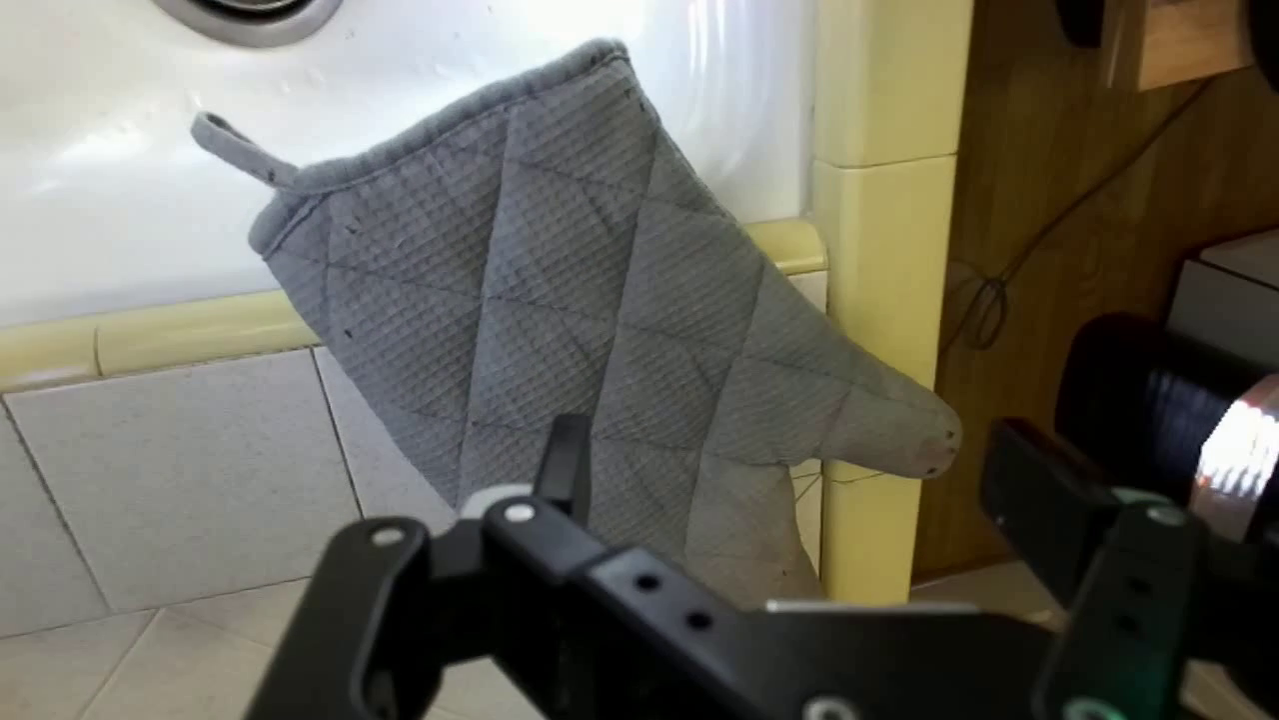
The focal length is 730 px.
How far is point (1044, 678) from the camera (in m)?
0.074
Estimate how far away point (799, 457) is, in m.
0.304
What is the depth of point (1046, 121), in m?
1.272
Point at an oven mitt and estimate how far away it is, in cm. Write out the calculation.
Location: (522, 271)
Edge pixels: (402, 450), (699, 182)
Apparent span = sqrt((699 - 402)^2 + (450 - 182)^2) = 400 px
Real span ≈ 14.7 cm
Distance = focal length * real span / apparent span = 730 * 14.7 / 400 = 26.8 cm
